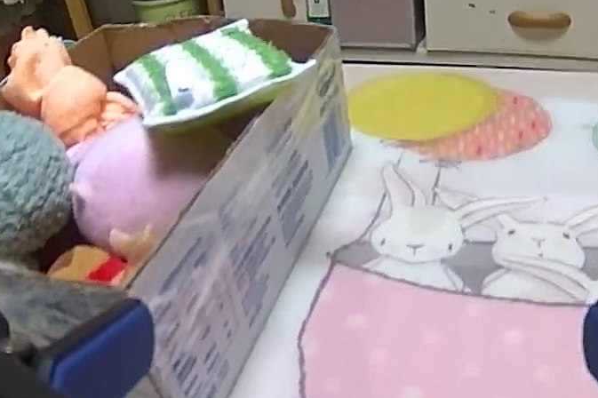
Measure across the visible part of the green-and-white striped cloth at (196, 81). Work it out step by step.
Physical size ~ 8.2 cm
Endpoints: (137, 103), (283, 50)
Apparent size = sqrt((283 - 137)**2 + (103 - 50)**2) = 155 px
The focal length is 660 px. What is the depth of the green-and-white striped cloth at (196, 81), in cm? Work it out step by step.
Distance from the camera = focal length * physical size / apparent size = 660 * 8.2 / 155 = 34.9 cm
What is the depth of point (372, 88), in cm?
57.7
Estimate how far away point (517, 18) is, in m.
1.37
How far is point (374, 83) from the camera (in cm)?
58.2
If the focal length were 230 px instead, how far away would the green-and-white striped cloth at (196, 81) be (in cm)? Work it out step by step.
Distance from the camera = focal length * physical size / apparent size = 230 * 8.2 / 155 = 12.2 cm
